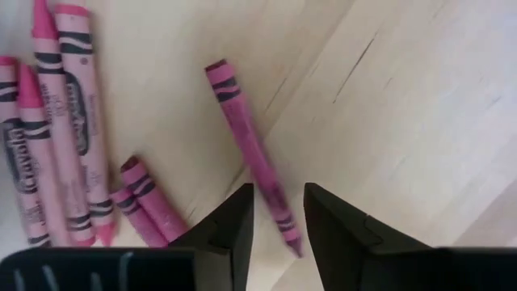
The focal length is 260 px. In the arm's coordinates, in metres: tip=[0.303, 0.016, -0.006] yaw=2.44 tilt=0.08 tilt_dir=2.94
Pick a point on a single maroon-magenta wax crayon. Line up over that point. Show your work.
Single maroon-magenta wax crayon: at (251, 158)
Going straight down, the gripper lands at: (282, 189)
Gap right in the image ≈ -0.013 m
Gap up in the image ≈ 0.015 m
Image right, in the arm's axes = (cos(yaw), sin(yaw)) = (cos(2.44), sin(2.44)) = (-0.764, 0.645)
Image up, in the arm's axes = (-sin(yaw), cos(yaw)) = (-0.645, -0.764)
Move = gap right × image right + gap up × image up = -0.013 × (-0.764, 0.645) + 0.015 × (-0.645, -0.764) = (0.000, -0.020) m
Target = tip + move = (0.303, 0.016) + (0.000, -0.020) = (0.303, -0.004) m
Distance to move = √(0.000² + (-0.020)²) = 0.02000 m
Lined up before the move (within 0.02 m)? 0.02000 ≥ 0.02, so no
